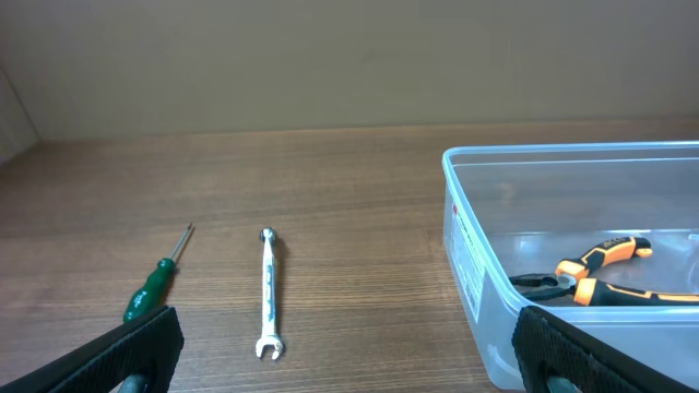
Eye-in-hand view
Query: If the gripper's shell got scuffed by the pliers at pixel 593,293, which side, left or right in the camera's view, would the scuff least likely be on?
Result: Left.
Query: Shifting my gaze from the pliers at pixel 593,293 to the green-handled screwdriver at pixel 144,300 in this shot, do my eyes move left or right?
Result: Left.
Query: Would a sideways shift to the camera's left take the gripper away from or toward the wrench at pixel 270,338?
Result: Toward.
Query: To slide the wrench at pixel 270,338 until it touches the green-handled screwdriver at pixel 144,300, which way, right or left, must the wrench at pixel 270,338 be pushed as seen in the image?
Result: Left.
